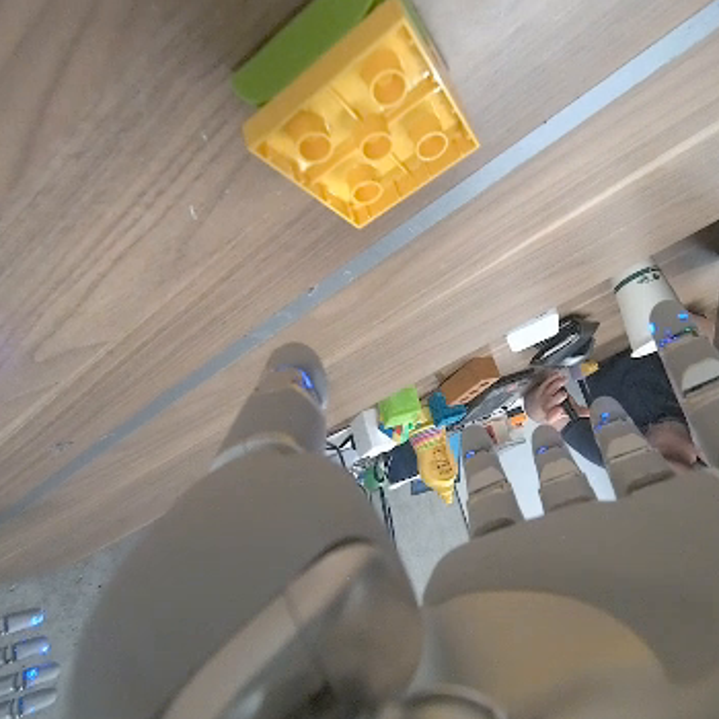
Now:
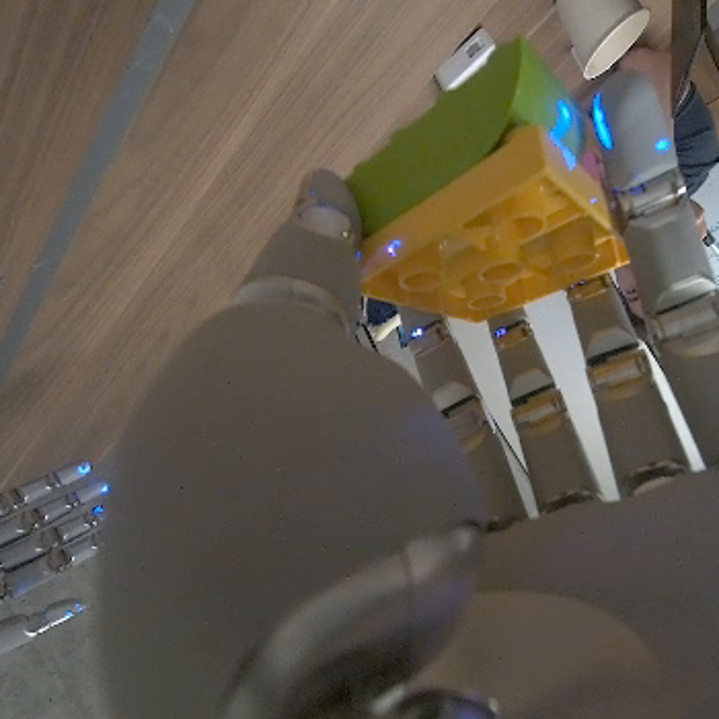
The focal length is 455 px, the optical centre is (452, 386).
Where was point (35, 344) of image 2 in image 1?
[75, 481]
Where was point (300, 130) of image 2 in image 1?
[372, 365]
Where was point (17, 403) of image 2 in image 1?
[34, 517]
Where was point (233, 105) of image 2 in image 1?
[321, 353]
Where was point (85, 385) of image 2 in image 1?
[103, 507]
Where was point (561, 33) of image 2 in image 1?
[617, 306]
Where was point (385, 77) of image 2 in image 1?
[456, 338]
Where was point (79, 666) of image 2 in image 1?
out of view
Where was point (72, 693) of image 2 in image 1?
out of view
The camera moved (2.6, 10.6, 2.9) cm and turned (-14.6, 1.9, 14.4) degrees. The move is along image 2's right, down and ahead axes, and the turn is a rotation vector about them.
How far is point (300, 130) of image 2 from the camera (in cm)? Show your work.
Same point in image 1: (372, 365)
Lens distortion: small, but non-square pixels can throw off triangulation
Depth ≈ 42.5 cm
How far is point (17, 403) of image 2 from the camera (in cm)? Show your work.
Same point in image 1: (34, 517)
Lens distortion: small, but non-square pixels can throw off triangulation
Depth ≈ 52.2 cm
